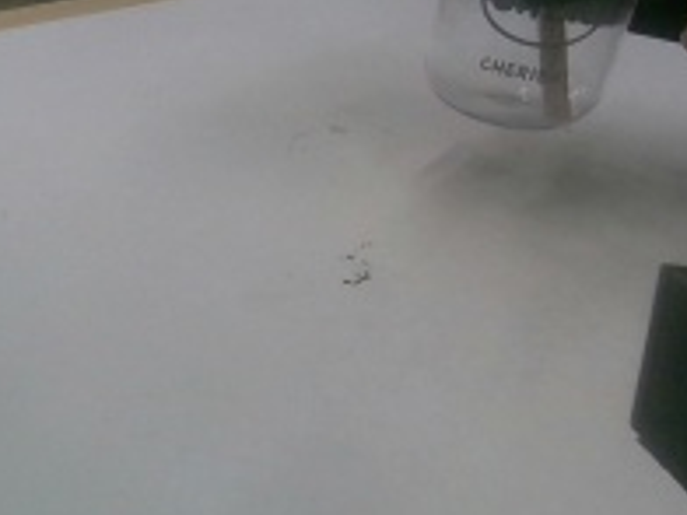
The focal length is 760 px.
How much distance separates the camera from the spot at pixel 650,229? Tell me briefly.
The spot at pixel 650,229 appears at a camera distance of 13.2 in.
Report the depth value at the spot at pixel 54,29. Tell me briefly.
From the lens, the spot at pixel 54,29 is about 17.9 in away.
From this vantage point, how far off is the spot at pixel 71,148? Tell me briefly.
In camera coordinates, the spot at pixel 71,148 has a depth of 12.5 in.
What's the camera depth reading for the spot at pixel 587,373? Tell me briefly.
The camera is separated from the spot at pixel 587,373 by 9.6 in.
